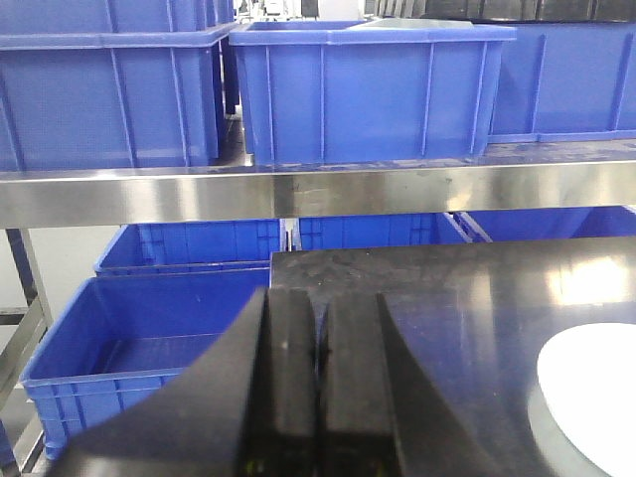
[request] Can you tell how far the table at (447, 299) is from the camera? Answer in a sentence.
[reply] The camera depth at the table at (447, 299) is 52.2 cm.
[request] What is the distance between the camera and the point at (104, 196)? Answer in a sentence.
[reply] The camera depth at the point at (104, 196) is 59.6 cm.
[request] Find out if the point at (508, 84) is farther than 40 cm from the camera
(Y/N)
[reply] Y
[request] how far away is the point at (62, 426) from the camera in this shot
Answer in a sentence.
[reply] The distance from the camera to the point at (62, 426) is 87.1 cm.
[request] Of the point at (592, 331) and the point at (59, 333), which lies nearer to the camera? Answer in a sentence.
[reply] Between the point at (592, 331) and the point at (59, 333), the lens is nearest to the point at (592, 331).
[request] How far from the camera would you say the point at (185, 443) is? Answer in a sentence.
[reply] The point at (185, 443) has a depth from the camera of 6.0 cm.
